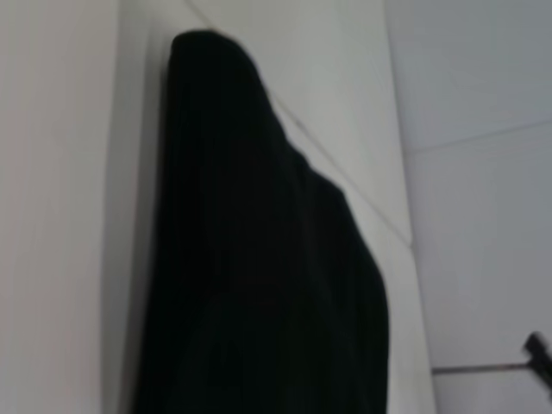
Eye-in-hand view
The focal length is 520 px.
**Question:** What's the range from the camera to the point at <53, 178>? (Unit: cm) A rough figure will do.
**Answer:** 21

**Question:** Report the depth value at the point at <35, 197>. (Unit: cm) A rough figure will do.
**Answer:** 20

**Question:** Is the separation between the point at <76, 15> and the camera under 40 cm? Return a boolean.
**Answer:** True

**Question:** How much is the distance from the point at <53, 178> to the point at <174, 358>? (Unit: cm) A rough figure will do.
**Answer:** 9

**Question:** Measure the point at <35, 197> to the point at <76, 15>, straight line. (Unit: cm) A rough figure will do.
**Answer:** 9

